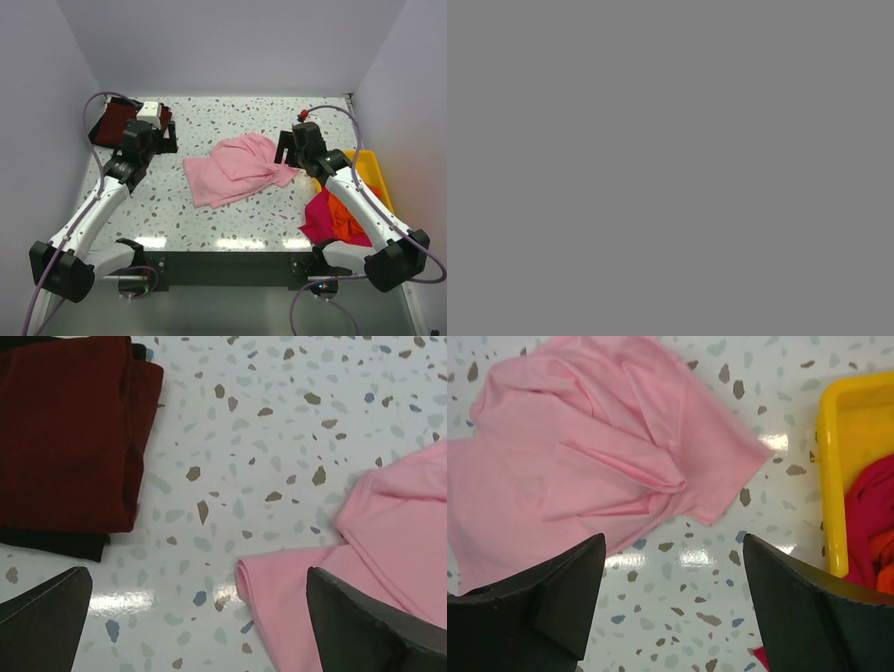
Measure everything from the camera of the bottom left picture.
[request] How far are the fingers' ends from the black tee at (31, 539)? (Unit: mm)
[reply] 274 mm
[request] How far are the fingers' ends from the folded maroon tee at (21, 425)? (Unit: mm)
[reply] 295 mm
